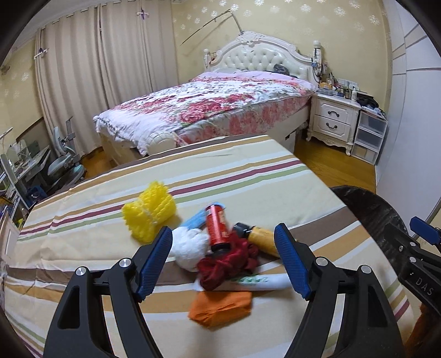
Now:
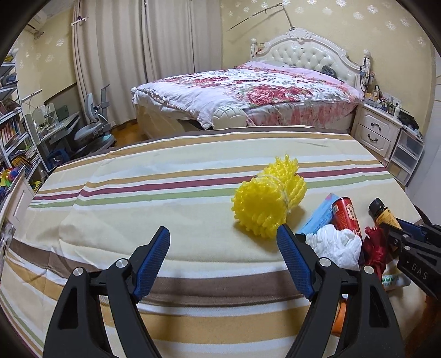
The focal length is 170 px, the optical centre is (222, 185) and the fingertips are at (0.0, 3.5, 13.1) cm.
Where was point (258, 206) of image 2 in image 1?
[130, 221]
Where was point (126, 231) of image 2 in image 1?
[77, 246]
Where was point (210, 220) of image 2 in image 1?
[118, 233]
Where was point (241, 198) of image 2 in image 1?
[125, 217]
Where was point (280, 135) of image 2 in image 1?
[190, 153]
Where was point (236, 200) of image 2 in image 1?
[125, 218]
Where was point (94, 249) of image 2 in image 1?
[62, 260]
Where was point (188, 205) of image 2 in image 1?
[109, 224]
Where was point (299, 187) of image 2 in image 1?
[164, 203]
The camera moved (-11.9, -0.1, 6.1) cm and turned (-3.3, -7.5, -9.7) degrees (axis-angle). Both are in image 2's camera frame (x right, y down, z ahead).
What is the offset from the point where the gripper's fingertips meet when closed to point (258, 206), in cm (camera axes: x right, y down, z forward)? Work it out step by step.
In image 1: (130, 221)
Lens distortion: too large to triangulate
Depth ≈ 13.5 cm
Right of the camera = (x - centre x) * depth / focal length = (258 - 222) * 13.5 / 170 = 2.9 cm
Down from the camera = (y - centre y) * depth / focal length = (206 - 185) * 13.5 / 170 = 1.7 cm
From the fingertips = (right, down, depth) - fingertips = (2.9, 1.7, 13.5) - (0.0, 3.5, 13.1) = (2.9, -1.8, 0.4) cm
Between the fingers? maybe
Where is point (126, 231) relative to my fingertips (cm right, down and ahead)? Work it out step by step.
In image 1: (77, 246)
Lens distortion: too large to triangulate
Depth ≈ 15.7 cm
Right of the camera ≈ -10.5 cm
Down from the camera ≈ 5.0 cm
From the fingertips = (right, down, depth) - fingertips = (-10.5, 5.0, 15.7) - (0.0, 3.5, 13.1) = (-10.5, 1.5, 2.6) cm
Between the fingers? no
